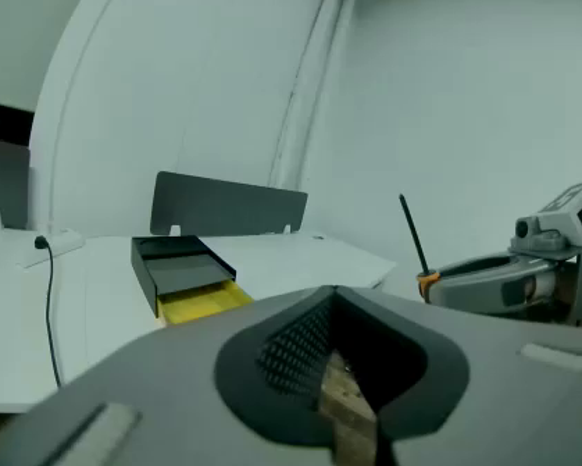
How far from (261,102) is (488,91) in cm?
122.3

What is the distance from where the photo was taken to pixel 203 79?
73.2cm

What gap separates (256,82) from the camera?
88.6 centimetres

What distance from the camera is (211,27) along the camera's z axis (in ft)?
2.078

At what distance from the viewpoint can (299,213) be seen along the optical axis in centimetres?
124.8

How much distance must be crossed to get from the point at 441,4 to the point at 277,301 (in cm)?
181.8

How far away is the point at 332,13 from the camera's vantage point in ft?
3.152

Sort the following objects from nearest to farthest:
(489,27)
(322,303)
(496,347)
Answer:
(496,347), (322,303), (489,27)

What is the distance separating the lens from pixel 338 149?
49.23 inches

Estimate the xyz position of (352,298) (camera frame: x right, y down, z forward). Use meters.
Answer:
(0.028, 0.032, 0.098)

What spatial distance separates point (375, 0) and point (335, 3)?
0.355 metres

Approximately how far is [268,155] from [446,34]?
1.340 m

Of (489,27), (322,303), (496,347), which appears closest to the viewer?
(496,347)

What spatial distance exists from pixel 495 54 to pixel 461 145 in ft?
1.977

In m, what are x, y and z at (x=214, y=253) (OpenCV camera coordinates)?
(-0.220, 0.064, 0.618)

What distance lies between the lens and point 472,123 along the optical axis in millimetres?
708

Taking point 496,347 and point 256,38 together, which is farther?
point 256,38

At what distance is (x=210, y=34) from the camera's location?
0.646m

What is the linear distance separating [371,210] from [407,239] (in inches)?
10.46

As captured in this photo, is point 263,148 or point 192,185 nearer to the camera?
point 192,185

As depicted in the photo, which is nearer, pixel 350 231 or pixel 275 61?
pixel 275 61

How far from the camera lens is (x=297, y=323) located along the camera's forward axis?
8.1 cm

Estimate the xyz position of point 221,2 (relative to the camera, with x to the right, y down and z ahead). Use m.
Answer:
(-0.381, -0.987, 0.590)
